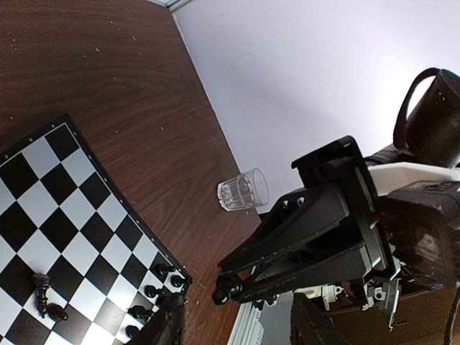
lateral correction for the chessboard seen at column 70, row 229: 0.160 m to the left
